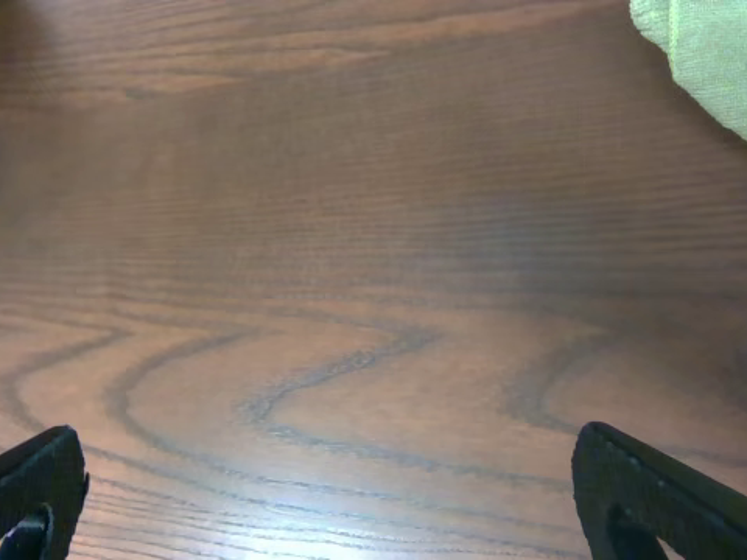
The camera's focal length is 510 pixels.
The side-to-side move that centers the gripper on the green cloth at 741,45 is 19.1 cm to the right.
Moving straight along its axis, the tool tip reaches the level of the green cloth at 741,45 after 18.1 cm.
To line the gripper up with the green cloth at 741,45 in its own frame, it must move 7.3 cm up.
